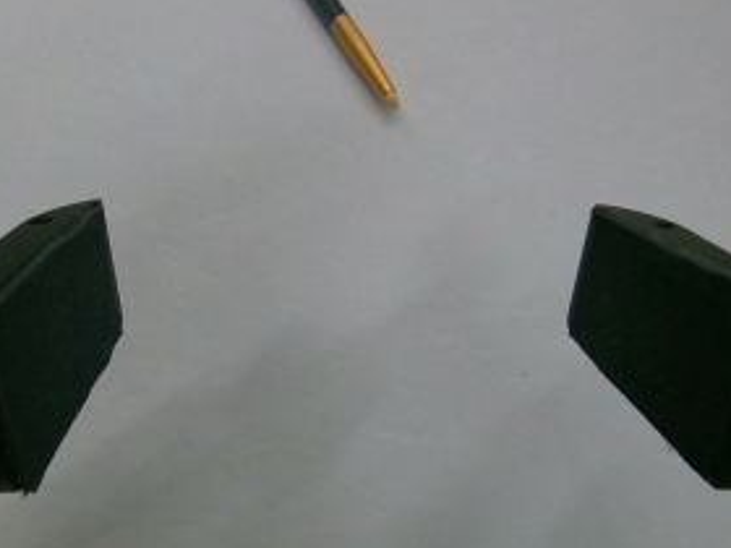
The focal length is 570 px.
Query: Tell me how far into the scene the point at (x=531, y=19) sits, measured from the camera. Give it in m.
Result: approximately 0.20 metres
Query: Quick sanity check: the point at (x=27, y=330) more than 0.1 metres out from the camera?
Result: no
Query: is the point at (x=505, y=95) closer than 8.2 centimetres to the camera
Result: no
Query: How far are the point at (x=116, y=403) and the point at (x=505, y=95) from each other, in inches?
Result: approximately 6 inches
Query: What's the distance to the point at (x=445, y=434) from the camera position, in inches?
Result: approximately 5 inches
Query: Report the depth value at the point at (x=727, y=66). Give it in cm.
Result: approximately 20 centimetres
